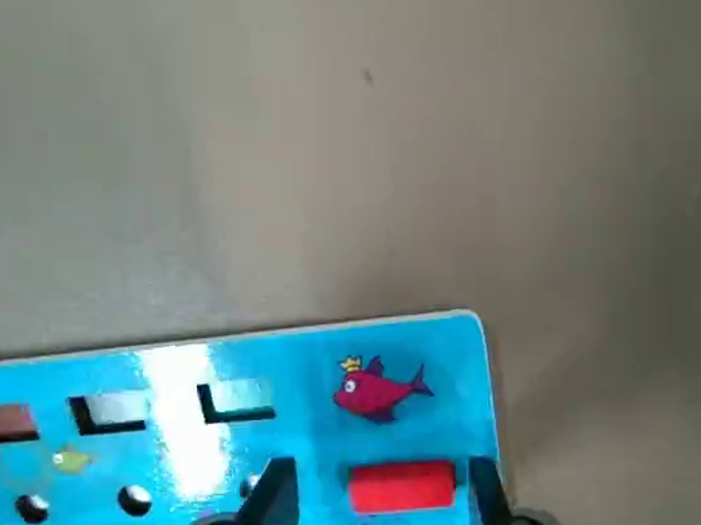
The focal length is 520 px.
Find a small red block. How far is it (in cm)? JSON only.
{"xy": [414, 485], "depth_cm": 16.1}
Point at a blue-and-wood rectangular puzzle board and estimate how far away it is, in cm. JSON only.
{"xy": [153, 442], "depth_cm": 17.1}
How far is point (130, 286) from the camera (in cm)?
16.3
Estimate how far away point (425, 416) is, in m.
0.161
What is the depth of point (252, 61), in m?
0.143
